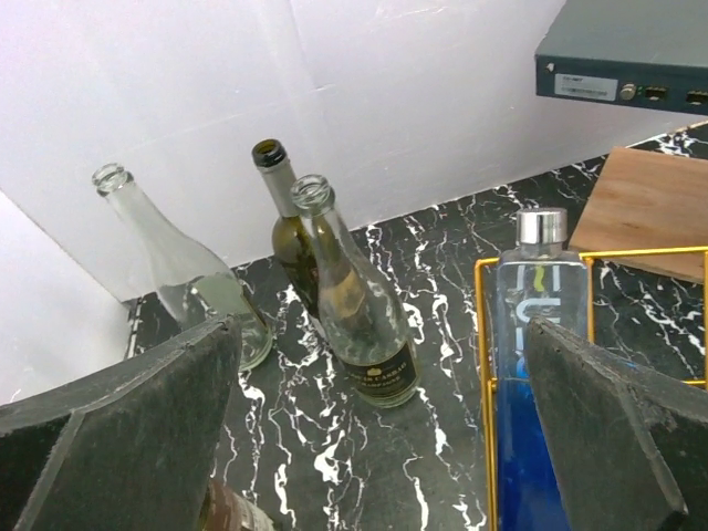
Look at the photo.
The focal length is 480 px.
Which is further off, the point at (424,32) or the silver cap at (541,227)?
Answer:
point at (424,32)
Depth of the point at (163,460) from the viewer? (Unit: centimetres) Number only.
Answer:
10.2
Give me the depth of the point at (114,52). (Unit: centimetres) Number only.
Answer:
53.6
Estimate how far from the lens the point at (340,340) is. (Unit: centimetres) Number only.
Answer:
44.5
Compute the norm of the vector from the point at (424,32) to the silver cap at (541,227). (Unit: centimetres) Number only.
Answer:
36.0
How far away does the point at (287,297) sit from the point where this was shot? (Unit: centimetres) Number only.
Answer:
69.5
Can you tell how far the point at (70,486) is from the camera? (Unit: centimetres) Number only.
Answer:
7.3
